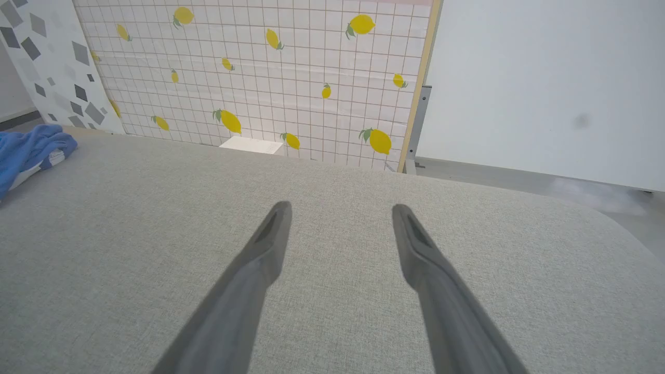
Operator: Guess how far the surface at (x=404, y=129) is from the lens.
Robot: around 865 millimetres
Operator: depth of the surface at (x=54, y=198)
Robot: around 332 millimetres
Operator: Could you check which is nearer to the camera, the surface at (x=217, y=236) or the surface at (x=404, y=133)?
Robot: the surface at (x=217, y=236)
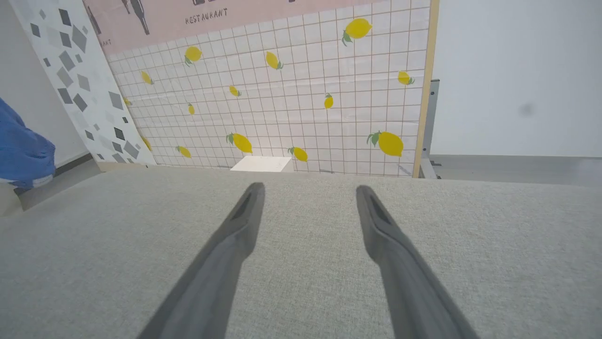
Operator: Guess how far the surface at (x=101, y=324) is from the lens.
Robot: around 180 millimetres
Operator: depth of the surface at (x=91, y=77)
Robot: around 1052 millimetres
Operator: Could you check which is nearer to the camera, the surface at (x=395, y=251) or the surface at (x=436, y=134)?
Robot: the surface at (x=395, y=251)
